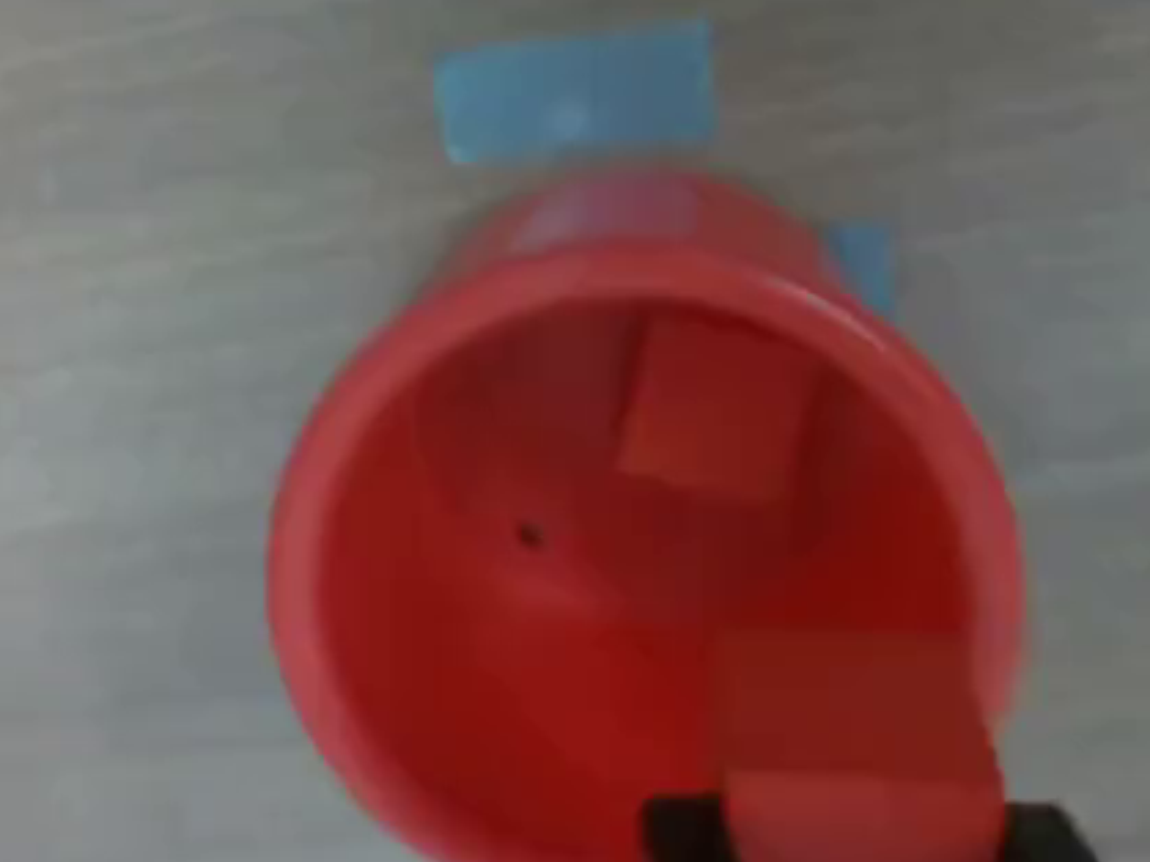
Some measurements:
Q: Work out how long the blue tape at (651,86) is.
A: I'd guess 1.7 inches.
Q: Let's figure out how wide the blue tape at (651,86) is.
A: Just about 0.7 inches.
